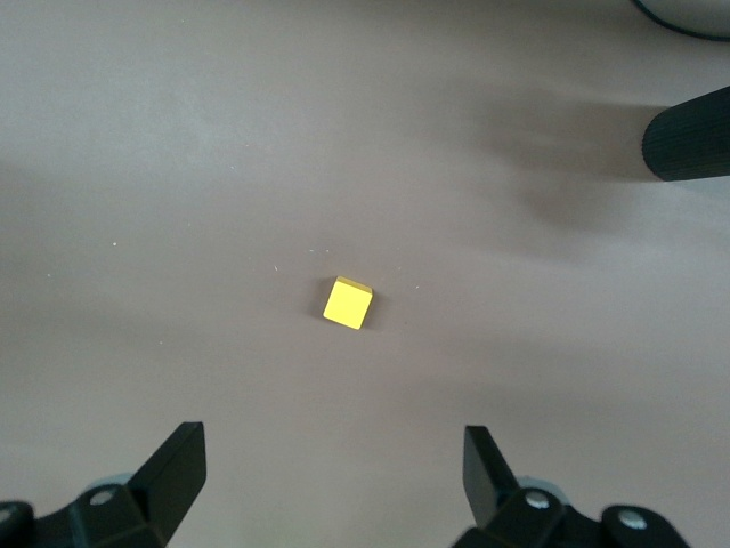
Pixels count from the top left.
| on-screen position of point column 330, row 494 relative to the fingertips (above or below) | below |
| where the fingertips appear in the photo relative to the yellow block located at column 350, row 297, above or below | below |
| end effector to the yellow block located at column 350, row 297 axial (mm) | 392 |
